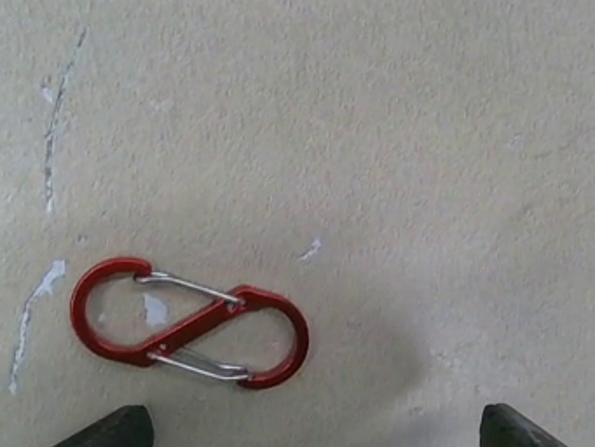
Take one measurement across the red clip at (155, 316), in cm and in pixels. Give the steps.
True size ≈ 5.2 cm
Endpoints: (72, 297), (308, 351)
Apparent size = sqrt((308 - 72)^2 + (351 - 297)^2) = 242 px
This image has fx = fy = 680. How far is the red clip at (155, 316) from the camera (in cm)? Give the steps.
Depth = focal length * true size / apparent size = 680 * 5.2 / 242 = 14.6 cm
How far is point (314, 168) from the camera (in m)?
0.150
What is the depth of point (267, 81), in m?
0.144
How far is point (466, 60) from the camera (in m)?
0.154
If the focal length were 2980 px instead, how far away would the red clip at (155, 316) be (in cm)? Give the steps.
Depth = focal length * true size / apparent size = 2980 * 5.2 / 242 = 64.0 cm
